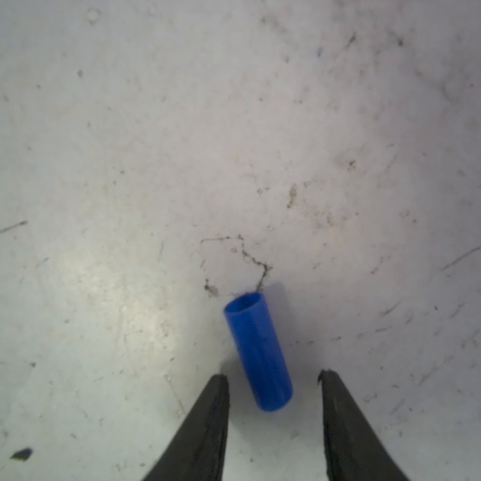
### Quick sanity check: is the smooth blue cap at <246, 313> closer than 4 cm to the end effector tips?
yes

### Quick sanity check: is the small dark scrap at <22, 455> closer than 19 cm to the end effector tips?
yes

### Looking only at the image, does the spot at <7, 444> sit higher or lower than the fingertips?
lower

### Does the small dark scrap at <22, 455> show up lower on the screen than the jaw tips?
yes

